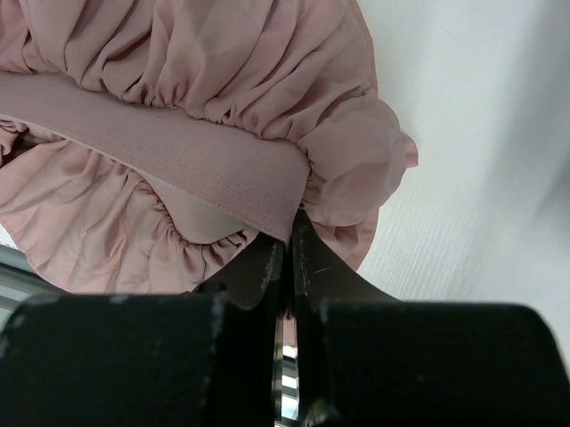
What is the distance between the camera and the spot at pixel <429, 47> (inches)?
11.7 inches
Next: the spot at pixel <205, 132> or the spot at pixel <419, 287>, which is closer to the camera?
the spot at pixel <205, 132>
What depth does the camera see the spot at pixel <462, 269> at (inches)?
12.1 inches
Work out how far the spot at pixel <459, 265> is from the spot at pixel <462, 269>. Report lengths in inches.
0.2 inches
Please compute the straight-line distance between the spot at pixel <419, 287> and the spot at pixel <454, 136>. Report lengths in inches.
5.4 inches
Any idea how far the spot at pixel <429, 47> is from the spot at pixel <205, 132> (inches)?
9.0 inches
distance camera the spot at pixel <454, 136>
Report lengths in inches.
11.9 inches
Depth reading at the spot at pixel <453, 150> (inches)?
11.9 inches
